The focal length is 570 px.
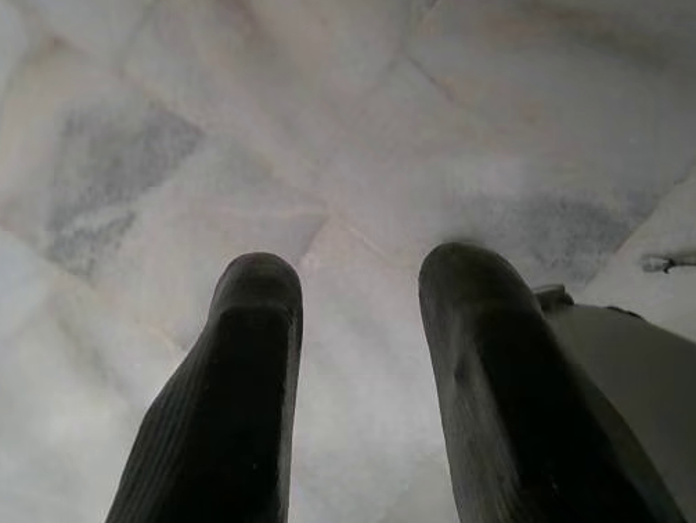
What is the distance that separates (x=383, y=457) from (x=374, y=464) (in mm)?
14

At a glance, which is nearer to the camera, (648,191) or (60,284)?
(648,191)

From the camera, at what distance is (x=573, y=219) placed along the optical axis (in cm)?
59.9

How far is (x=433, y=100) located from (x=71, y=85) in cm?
44.7

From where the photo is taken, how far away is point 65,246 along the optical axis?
2.245ft

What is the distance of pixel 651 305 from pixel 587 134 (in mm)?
188

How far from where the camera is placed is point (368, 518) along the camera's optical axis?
663 mm

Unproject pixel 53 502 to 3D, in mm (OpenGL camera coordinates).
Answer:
(-391, -321, -734)

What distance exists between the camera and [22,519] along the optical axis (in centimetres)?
74.6

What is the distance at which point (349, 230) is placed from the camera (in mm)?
629

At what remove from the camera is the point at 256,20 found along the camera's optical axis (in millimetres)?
641

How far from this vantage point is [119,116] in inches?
26.43

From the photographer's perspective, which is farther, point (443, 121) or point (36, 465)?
point (36, 465)

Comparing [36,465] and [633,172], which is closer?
[633,172]

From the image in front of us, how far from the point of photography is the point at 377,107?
24.77 inches

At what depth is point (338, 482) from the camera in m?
0.663

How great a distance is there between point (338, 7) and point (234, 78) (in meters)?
0.143

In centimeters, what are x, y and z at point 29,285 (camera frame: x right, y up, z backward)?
(-40.5, -3.1, -69.8)

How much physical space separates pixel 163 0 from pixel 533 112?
0.446 m

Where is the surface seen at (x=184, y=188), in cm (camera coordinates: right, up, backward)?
(-19.2, 8.5, -65.4)

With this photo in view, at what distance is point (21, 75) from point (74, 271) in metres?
0.263
